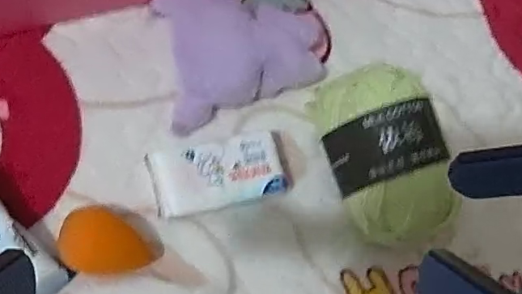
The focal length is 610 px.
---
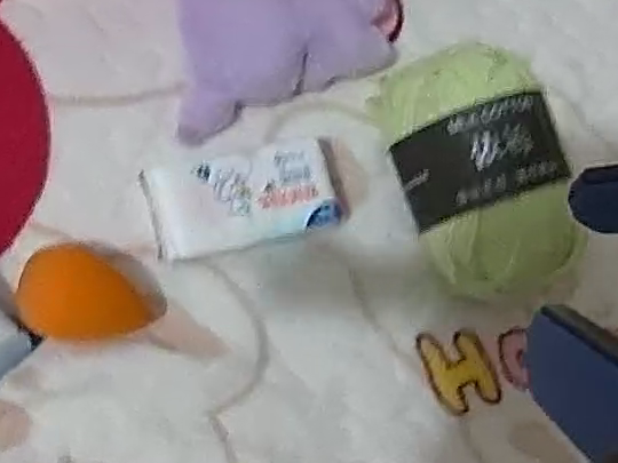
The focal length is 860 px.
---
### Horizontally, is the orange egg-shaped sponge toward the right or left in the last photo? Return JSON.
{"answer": "left"}

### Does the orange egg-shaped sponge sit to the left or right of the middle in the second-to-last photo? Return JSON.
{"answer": "left"}

